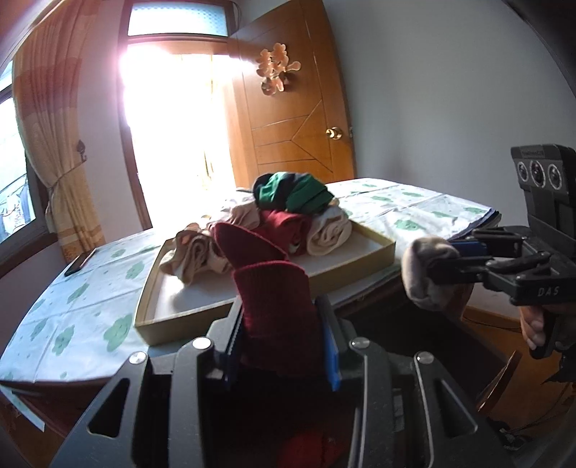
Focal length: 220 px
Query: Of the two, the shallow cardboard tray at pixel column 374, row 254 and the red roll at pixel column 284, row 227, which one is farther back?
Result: The red roll
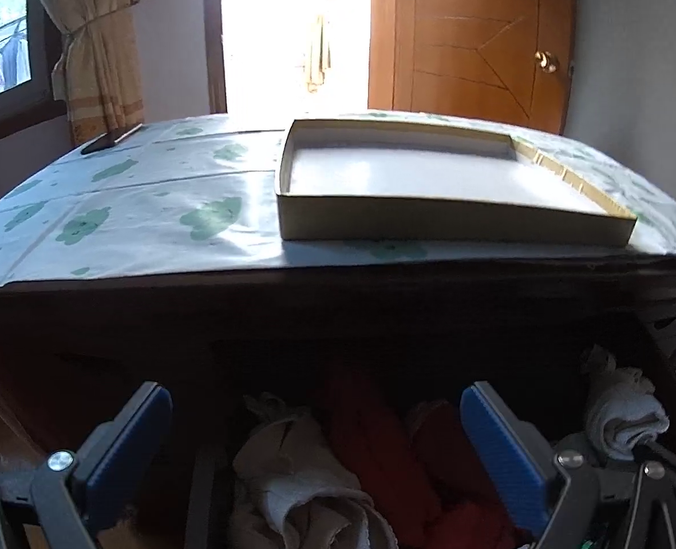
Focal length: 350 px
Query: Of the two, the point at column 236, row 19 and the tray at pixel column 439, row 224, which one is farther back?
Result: The point at column 236, row 19
